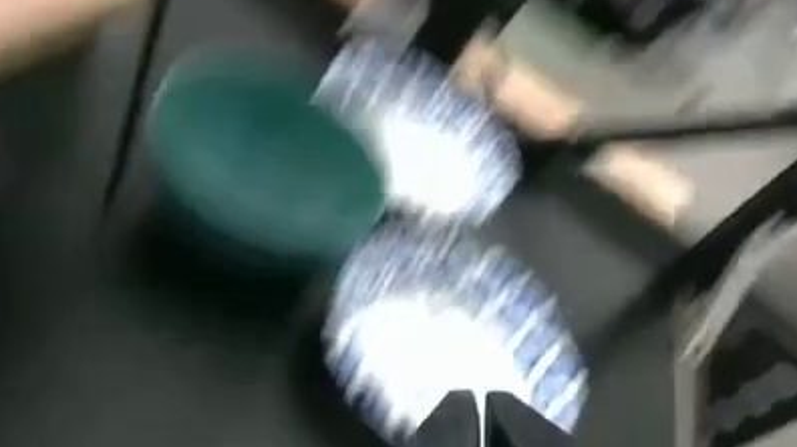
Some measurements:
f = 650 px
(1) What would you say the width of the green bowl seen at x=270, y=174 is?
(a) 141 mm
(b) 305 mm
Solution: a
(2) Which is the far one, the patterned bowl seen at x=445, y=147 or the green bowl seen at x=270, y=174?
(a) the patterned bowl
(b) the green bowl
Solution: a
